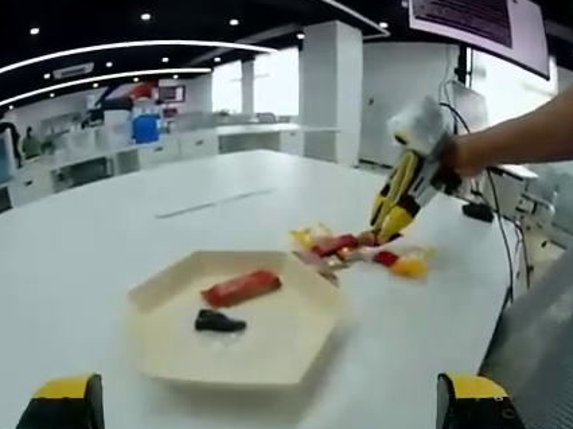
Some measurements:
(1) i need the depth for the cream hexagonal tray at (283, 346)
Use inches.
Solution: 9.3in.
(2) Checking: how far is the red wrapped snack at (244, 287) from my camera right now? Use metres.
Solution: 0.300m.
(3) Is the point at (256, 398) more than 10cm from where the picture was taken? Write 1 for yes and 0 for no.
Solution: 1
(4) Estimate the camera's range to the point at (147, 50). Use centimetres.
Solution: 494.7cm.
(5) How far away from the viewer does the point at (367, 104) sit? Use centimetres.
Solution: 500.1cm.
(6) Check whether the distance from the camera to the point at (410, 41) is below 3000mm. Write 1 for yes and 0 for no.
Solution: 0
